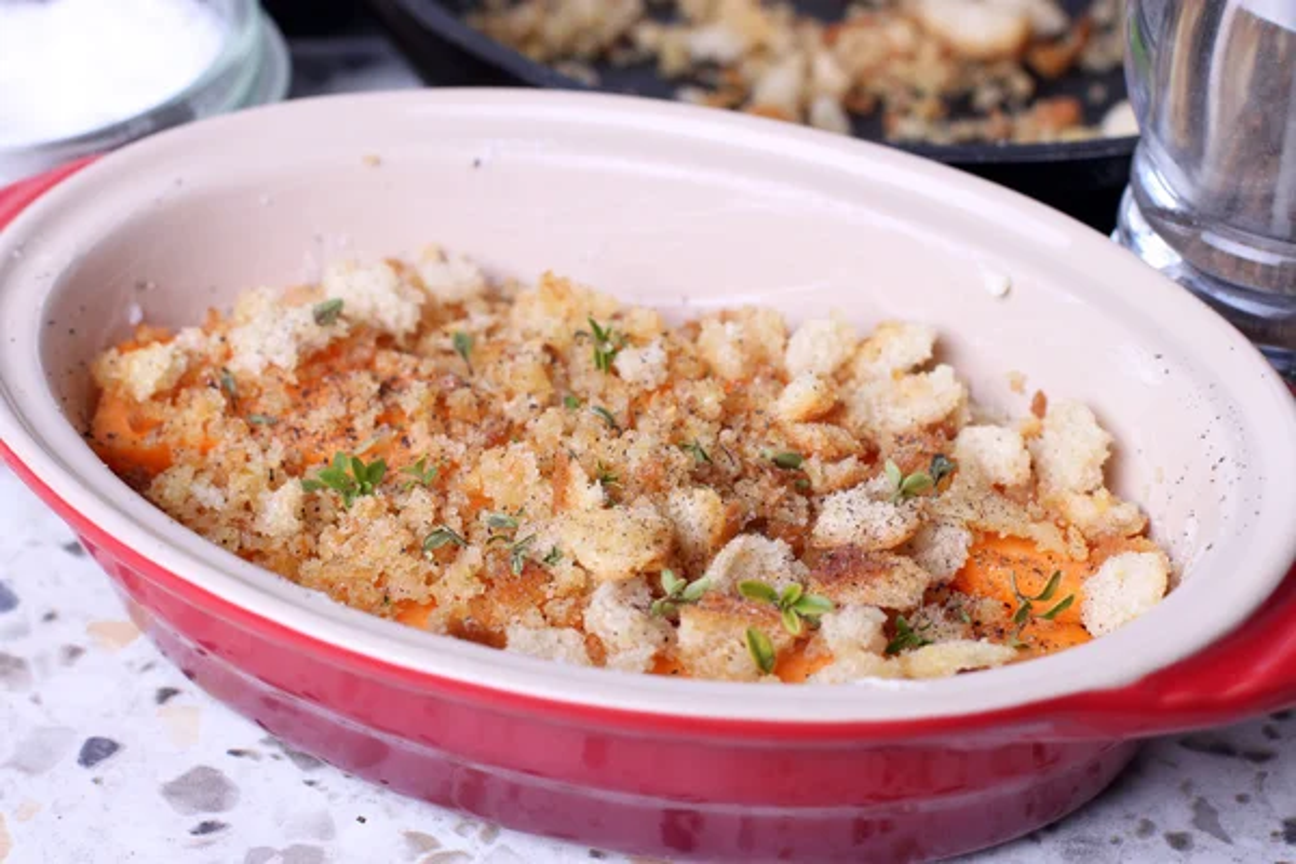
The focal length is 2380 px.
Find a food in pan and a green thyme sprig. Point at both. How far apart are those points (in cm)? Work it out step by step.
Food in pan: pixel (627, 474), depth ≈ 40.4 cm
Green thyme sprig: pixel (789, 603), depth ≈ 37.3 cm
Difference in the image plane ≈ 3.2 cm
Depth difference = 40.4 − 37.3 = 3.1 cm
Straight-line distance = √(difference in the image plane² + depth difference²) = √(3.2² + 3.1²) = 4.5 cm
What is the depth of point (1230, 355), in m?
0.40
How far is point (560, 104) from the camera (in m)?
0.46
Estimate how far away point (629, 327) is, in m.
0.45
